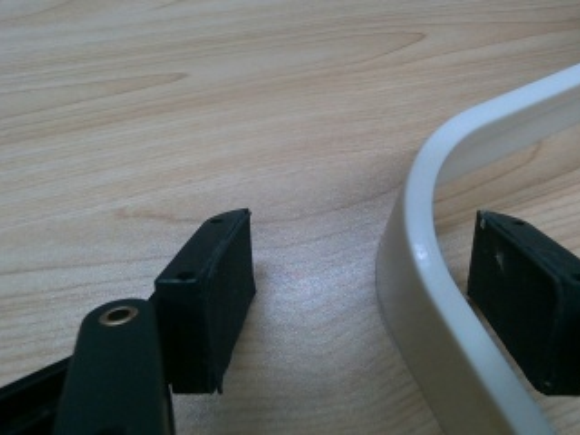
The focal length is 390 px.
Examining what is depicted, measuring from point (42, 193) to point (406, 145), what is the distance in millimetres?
117

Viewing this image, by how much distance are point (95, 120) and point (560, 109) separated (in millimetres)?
160

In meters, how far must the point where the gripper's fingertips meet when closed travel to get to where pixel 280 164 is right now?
0.038

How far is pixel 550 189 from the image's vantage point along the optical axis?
0.119 m

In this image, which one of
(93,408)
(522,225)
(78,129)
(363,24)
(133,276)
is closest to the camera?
(93,408)

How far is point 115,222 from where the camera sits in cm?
12.1

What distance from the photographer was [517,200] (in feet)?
0.385

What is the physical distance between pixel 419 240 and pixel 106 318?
0.188 ft

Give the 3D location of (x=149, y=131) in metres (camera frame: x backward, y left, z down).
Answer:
(-0.139, 0.048, -0.029)

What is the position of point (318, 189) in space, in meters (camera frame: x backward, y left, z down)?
(-0.123, -0.009, -0.009)

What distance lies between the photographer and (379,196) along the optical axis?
12.0cm

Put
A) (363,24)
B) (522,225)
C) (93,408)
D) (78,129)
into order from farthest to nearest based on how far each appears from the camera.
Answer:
(363,24) → (78,129) → (522,225) → (93,408)

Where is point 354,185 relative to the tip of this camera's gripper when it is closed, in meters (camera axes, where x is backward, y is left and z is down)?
(-0.011, -0.001, -0.018)

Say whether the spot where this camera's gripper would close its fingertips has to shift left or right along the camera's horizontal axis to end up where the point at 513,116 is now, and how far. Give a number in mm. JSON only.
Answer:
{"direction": "right", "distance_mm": 38}

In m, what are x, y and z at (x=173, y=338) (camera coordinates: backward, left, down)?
(-0.068, 0.019, 0.020)

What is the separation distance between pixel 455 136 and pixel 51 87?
14.4 centimetres

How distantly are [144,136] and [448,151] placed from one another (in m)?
0.100

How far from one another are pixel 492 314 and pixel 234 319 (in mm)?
55

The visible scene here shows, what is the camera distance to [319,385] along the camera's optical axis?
0.094 meters

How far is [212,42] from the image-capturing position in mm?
163

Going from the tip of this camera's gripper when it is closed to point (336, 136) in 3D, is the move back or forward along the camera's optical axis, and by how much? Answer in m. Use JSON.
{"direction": "forward", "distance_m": 0.022}

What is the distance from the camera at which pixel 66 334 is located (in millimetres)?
104

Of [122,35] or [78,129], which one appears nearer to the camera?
[78,129]

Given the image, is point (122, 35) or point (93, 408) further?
point (122, 35)

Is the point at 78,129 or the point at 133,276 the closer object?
the point at 133,276

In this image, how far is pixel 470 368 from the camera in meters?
0.066

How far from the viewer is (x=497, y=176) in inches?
4.81
